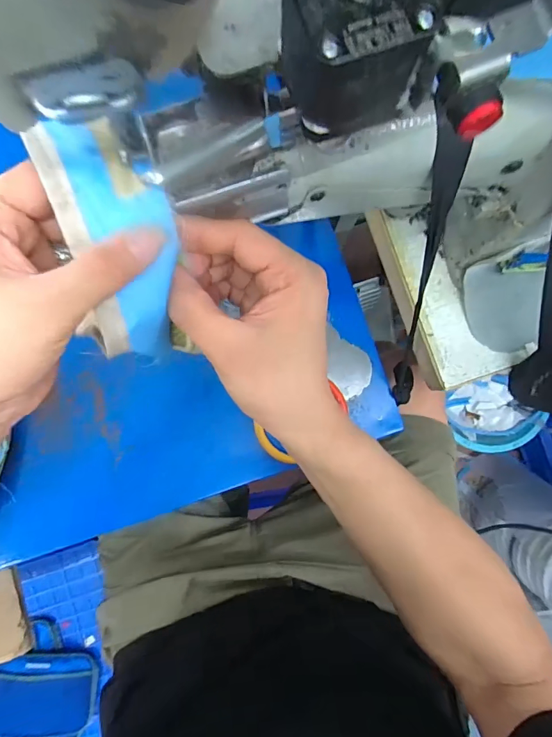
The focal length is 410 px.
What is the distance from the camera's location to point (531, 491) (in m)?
0.954

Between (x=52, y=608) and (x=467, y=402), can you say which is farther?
(x=467, y=402)

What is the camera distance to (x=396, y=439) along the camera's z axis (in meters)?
0.528

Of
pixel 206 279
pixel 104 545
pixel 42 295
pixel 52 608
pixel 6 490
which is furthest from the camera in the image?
pixel 52 608

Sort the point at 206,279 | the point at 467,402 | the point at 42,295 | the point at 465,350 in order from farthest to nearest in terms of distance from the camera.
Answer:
the point at 467,402, the point at 465,350, the point at 206,279, the point at 42,295

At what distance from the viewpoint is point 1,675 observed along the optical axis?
72.3cm

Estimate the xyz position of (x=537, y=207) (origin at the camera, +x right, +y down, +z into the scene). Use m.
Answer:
(0.176, -0.108, 0.273)

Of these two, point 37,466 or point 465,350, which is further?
point 37,466

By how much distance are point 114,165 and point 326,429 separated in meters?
0.179

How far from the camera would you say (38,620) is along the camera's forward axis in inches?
29.23

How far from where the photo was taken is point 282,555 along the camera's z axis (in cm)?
50.1

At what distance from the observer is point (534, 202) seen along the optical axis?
10.77 inches

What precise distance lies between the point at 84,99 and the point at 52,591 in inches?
34.45

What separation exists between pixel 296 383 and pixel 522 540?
37.80 inches

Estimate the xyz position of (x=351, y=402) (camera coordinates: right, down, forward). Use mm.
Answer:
(86, 38, 462)

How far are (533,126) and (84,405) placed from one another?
470 mm

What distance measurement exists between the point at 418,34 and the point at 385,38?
0.011 metres

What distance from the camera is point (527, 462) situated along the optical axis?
1.069 metres

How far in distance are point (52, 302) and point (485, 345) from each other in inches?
14.47

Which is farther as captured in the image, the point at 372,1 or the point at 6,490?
the point at 6,490

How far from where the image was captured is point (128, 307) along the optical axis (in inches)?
8.00

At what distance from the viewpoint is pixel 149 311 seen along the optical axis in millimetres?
213

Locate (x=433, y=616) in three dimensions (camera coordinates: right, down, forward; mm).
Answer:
(102, 160, 263)
